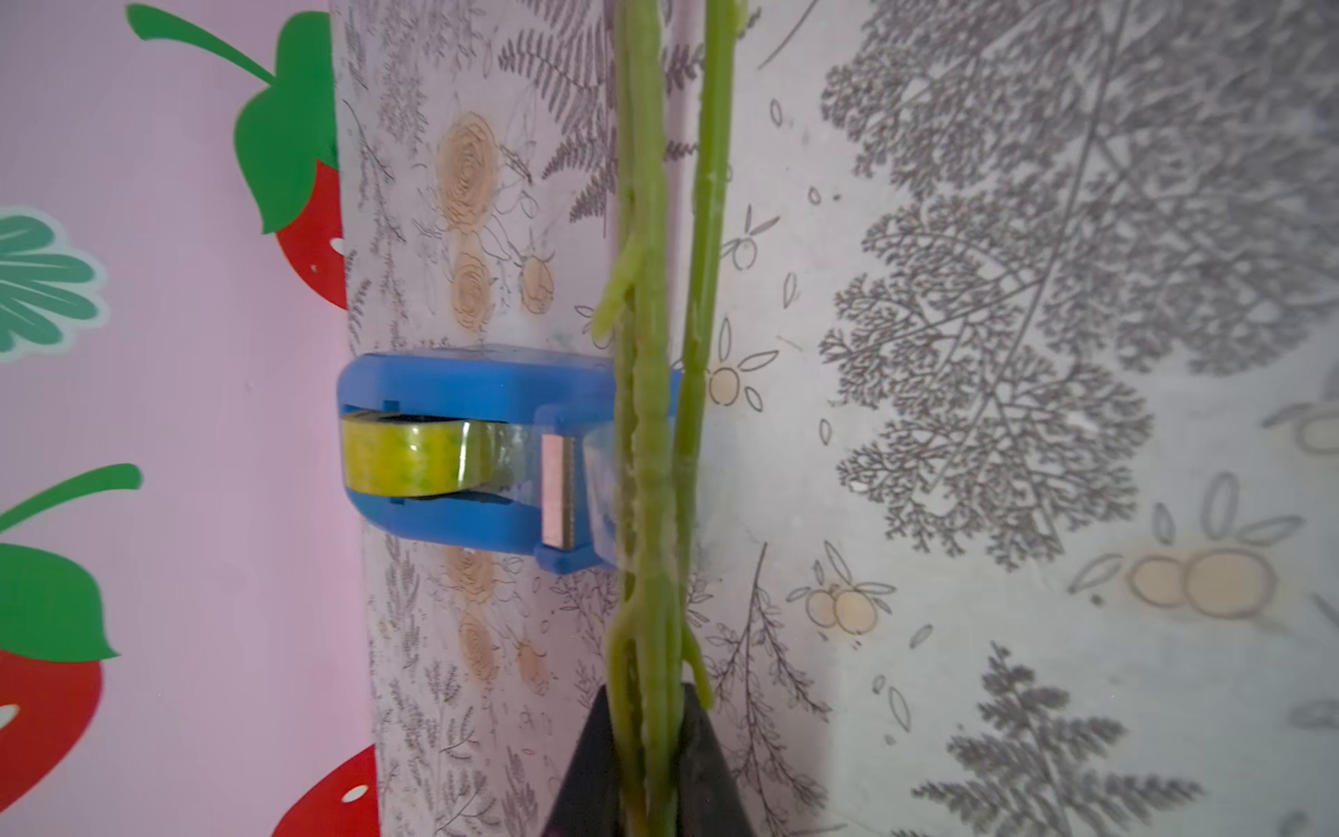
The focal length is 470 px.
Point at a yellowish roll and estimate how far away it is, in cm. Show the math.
Position in the image: (406, 455)
Endpoints: (413, 496), (421, 417)
Span in pixels = sqrt((421 - 413)**2 + (496 - 417)**2) = 79 px
Physical span ~ 1.9 cm
Depth = focal length * physical span / span in pixels = 470 * 1.9 / 79 = 11.3 cm
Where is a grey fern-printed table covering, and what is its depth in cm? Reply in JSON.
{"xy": [1015, 605], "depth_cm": 9.0}
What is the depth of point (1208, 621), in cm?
7.5
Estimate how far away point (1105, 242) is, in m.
0.077
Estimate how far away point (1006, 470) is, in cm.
8.8
